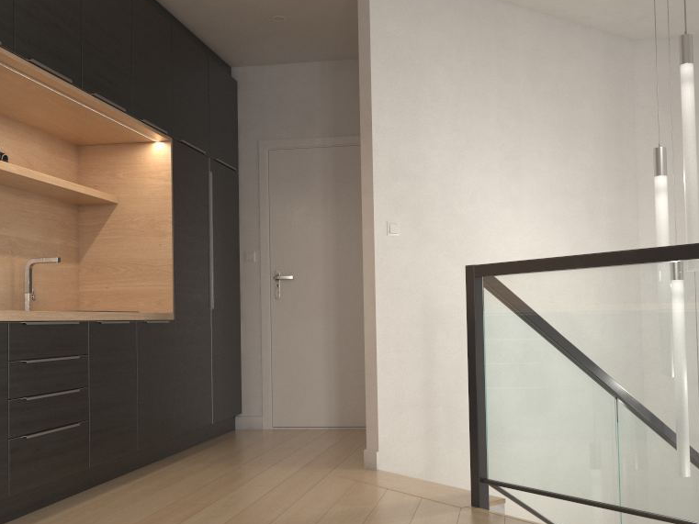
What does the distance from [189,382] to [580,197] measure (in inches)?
108

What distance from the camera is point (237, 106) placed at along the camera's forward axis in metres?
6.17

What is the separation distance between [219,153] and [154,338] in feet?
5.44

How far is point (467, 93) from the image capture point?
4.73 metres

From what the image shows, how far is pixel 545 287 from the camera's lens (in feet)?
10.0

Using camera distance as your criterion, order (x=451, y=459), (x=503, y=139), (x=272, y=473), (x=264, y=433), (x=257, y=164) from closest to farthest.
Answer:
(x=272, y=473)
(x=451, y=459)
(x=503, y=139)
(x=264, y=433)
(x=257, y=164)

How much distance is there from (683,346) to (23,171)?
312cm

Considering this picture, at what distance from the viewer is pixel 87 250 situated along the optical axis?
5.00 metres

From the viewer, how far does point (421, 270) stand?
4451 millimetres

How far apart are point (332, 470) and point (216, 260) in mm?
1938

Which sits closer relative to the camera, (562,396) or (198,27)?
(562,396)

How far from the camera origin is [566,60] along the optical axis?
5.24 meters

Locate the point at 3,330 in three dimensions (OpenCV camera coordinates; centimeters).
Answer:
(-136, 27, 327)

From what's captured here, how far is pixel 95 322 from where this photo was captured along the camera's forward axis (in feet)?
13.1

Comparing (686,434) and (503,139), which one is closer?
(686,434)

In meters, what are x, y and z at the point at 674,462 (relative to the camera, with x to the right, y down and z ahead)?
(1.05, 0.65, 2.57)

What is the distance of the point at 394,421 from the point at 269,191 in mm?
2417

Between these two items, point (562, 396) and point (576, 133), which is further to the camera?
point (576, 133)

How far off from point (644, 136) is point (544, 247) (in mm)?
1287

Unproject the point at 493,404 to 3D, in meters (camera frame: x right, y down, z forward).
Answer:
(0.59, 0.58, 3.27)

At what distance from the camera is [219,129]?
5.78 m

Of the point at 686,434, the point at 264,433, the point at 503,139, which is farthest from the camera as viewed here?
the point at 264,433

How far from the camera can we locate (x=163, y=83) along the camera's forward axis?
4.86m
